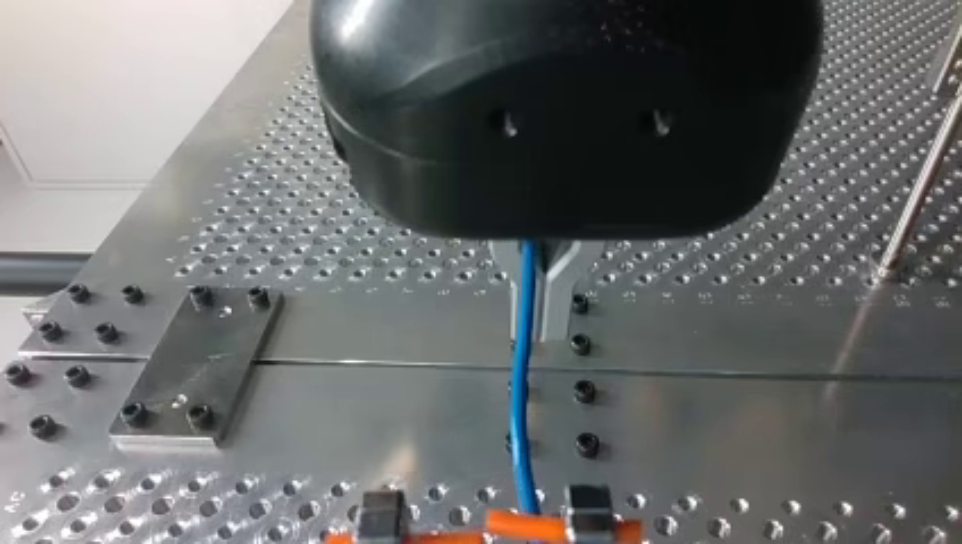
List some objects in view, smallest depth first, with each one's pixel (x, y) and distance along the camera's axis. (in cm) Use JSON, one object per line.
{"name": "metal plate", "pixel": [804, 459], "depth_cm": 28.9}
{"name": "black bolt", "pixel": [586, 445], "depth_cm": 29.5}
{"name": "black bolt", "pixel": [200, 415], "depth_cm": 30.0}
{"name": "black bolt", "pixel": [134, 415], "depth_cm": 30.3}
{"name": "black bolt", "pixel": [44, 427], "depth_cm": 30.6}
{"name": "black bolt", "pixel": [584, 391], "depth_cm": 31.3}
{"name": "gray metal bracket", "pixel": [189, 388], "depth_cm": 32.1}
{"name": "black bolt", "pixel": [76, 377], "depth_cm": 32.9}
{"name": "black bolt", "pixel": [17, 375], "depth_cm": 33.0}
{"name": "metal rod", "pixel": [929, 171], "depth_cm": 33.4}
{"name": "black bolt", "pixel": [579, 343], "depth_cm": 34.1}
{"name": "black bolt", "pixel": [105, 332], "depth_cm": 35.1}
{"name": "black bolt", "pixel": [51, 332], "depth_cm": 35.4}
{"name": "black bolt", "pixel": [257, 295], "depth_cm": 36.1}
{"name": "black bolt", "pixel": [203, 295], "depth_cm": 36.2}
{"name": "black bolt", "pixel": [132, 293], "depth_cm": 37.3}
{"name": "black bolt", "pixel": [78, 293], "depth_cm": 37.6}
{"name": "metal rod", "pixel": [21, 275], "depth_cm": 44.7}

